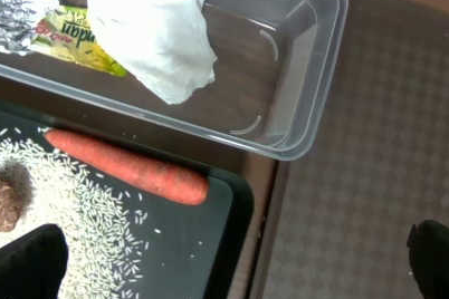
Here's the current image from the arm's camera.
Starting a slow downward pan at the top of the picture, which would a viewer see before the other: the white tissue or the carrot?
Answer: the white tissue
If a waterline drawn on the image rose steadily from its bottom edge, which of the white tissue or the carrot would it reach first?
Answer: the carrot
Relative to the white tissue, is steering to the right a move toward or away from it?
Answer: away from
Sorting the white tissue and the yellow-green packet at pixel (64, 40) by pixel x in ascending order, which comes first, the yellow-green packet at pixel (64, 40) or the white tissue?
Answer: the yellow-green packet
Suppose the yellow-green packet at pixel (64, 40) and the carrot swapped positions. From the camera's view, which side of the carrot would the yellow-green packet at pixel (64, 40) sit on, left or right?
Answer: right
